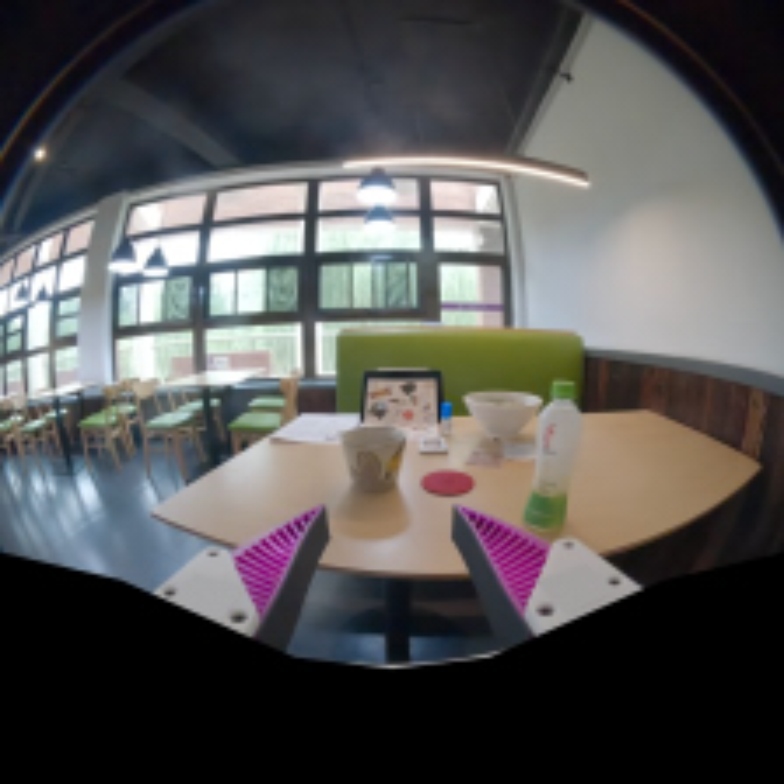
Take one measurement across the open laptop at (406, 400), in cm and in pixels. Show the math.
Actual size ≈ 23.1 cm
Endpoints: (362, 400), (439, 400)
Size in pixels = 439 − 362 = 77 px
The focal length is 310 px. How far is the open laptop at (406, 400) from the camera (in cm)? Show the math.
Depth = focal length × actual size / size in pixels = 310 × 23.1 / 77 = 93.0 cm
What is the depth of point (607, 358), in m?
1.196
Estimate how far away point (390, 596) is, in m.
0.653
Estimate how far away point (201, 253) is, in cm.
284.6
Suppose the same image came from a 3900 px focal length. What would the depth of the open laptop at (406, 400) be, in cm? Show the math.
Depth = focal length × actual size / size in pixels = 3900 × 23.1 / 77 = 1170.0 cm
